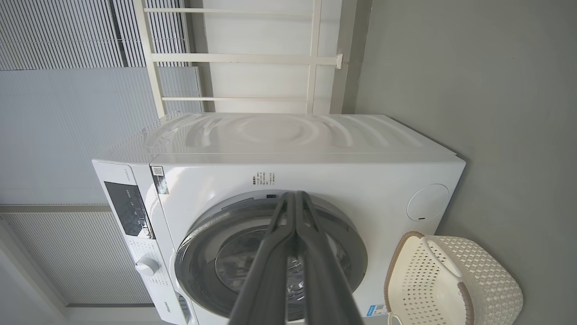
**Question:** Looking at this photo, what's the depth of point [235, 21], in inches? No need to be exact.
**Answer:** It's about 40 inches away.

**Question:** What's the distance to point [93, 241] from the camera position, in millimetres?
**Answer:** Point [93, 241] sits about 1589 millimetres away.

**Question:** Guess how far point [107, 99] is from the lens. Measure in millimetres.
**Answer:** About 1168 millimetres from the camera.

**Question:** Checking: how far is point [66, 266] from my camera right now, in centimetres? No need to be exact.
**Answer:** Roughly 169 centimetres from the viewpoint.

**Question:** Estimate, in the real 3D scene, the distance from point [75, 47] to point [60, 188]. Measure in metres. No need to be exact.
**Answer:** Around 0.91 metres.

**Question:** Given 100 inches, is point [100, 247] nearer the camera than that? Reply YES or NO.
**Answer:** YES

